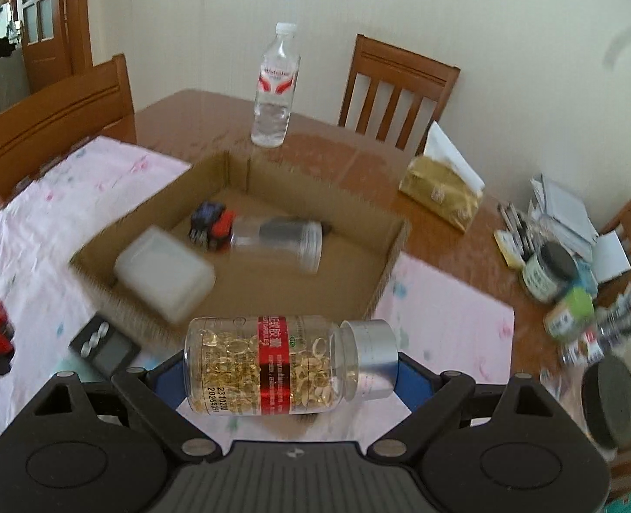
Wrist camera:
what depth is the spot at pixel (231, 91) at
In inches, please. 53.4 inches
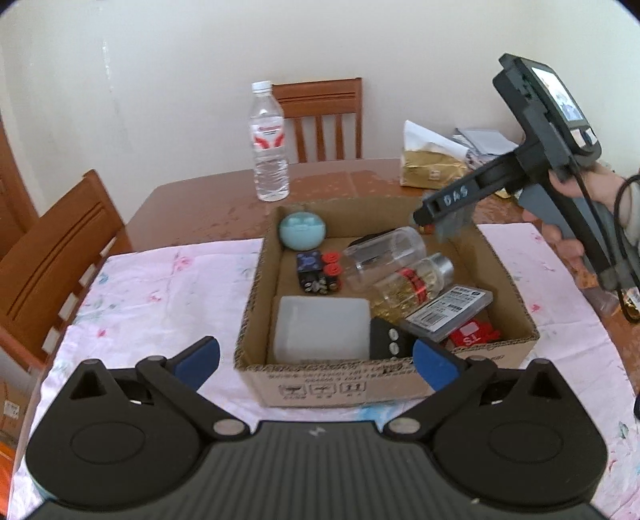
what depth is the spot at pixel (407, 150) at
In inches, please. 21.3 inches
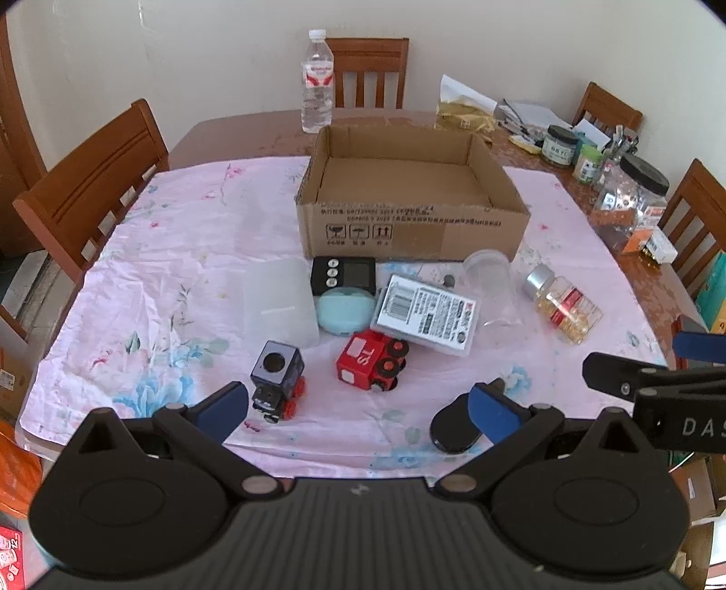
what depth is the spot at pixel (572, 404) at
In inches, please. 10.6 inches
